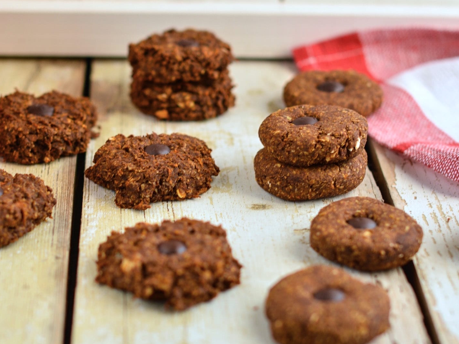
(1) I'd like the real length of the rough textured cookie near (169,262), please. (in m)
Solution: 0.063 m
(2) I'm wondering how far the rough textured cookie near (169,262) is from the stacked cookie pile near (311,152). (in m)
Solution: 0.102 m
(3) Check whether the stacked cookie pile near (311,152) measures more than 0.03 m from side to side. (yes/no)
Solution: Yes
